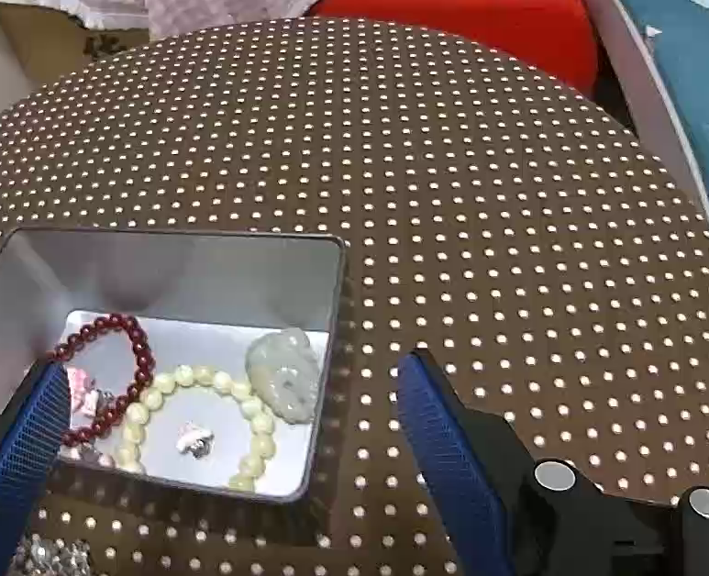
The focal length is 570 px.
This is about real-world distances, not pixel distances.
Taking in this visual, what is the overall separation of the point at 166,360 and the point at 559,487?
20.3cm

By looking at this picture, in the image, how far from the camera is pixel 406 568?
0.633 ft

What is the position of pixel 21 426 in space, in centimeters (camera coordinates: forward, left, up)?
(8.3, 5.5, -2.5)

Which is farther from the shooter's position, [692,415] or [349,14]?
[349,14]

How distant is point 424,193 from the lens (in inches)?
11.85

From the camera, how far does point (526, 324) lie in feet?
0.825

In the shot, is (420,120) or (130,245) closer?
(130,245)

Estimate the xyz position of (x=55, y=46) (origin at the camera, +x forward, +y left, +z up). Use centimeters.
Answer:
(92.1, 56.9, 47.1)

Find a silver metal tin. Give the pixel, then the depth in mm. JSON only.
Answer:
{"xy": [17, 296], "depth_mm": 217}

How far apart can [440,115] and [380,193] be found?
7.7 cm

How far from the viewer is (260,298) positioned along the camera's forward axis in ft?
0.760

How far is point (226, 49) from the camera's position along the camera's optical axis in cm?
40.4

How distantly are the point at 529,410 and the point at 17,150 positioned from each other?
0.373 m

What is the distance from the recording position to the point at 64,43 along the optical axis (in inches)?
36.02

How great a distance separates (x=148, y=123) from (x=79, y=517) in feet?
0.860

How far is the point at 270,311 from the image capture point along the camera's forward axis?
238 mm

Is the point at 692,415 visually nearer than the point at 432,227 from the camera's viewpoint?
Yes

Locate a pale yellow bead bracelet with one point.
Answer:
(265, 434)

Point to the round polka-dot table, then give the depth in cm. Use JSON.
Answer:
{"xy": [421, 168], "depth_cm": 31.3}

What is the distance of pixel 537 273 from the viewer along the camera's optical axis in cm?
26.7

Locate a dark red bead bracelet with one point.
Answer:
(137, 342)
